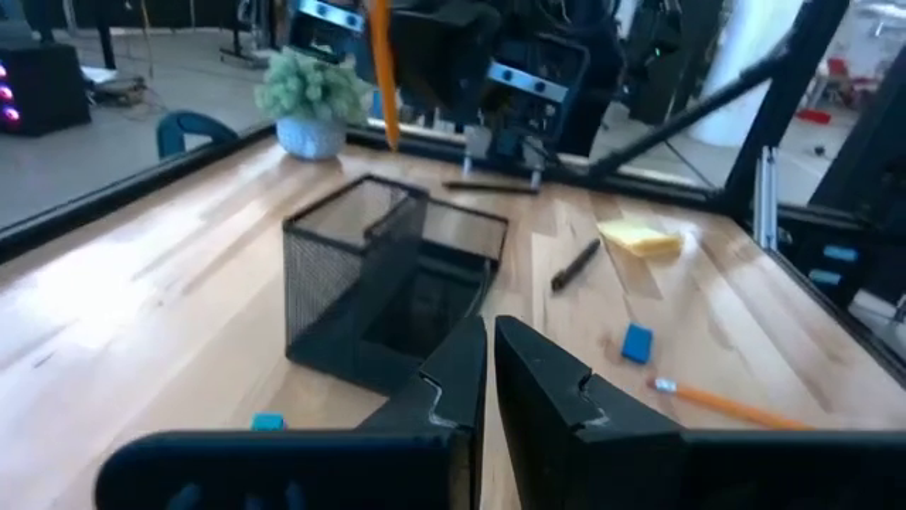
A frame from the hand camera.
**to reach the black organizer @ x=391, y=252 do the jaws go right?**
no

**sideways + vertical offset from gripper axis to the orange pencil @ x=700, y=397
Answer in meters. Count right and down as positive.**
0.17, 0.16

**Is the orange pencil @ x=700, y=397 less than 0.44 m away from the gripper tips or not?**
yes

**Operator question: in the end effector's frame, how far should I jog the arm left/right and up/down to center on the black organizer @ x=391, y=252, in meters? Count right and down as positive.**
-0.05, 0.04

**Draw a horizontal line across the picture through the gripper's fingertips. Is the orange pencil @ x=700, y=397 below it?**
yes

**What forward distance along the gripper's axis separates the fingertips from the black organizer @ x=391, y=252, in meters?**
0.19

